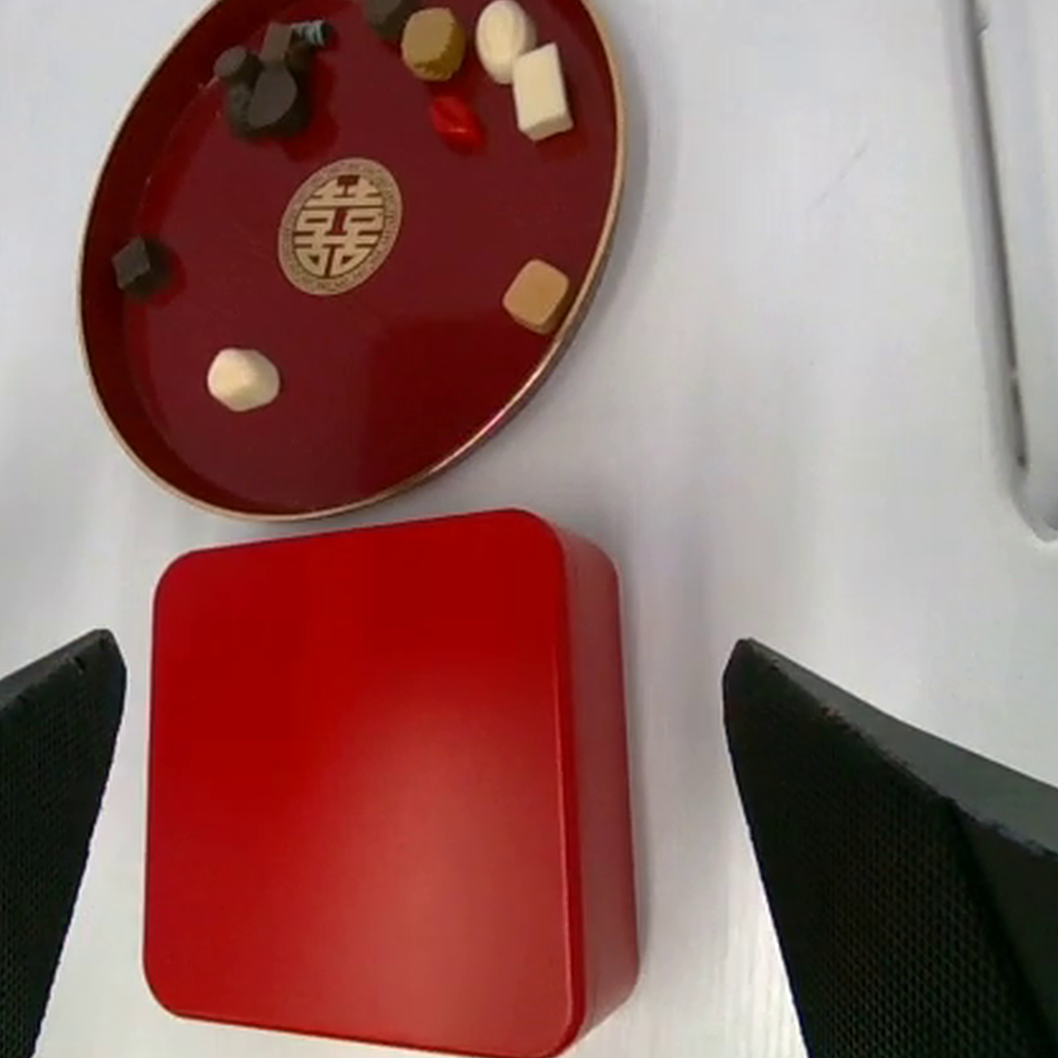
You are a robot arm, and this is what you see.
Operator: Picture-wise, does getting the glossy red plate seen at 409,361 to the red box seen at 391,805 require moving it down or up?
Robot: down
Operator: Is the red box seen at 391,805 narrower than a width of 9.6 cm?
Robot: no
